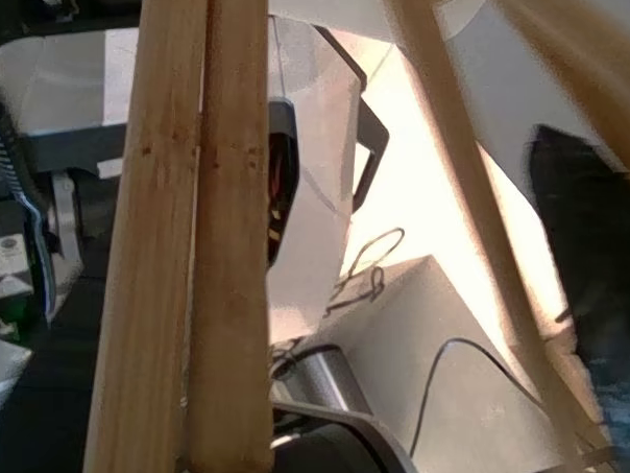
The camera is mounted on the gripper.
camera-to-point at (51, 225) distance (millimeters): 661
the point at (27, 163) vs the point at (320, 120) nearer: point at (27, 163)
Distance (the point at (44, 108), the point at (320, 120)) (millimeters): 260
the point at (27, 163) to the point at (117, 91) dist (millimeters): 99
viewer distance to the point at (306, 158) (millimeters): 691
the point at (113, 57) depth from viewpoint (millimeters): 490
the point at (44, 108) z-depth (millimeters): 503
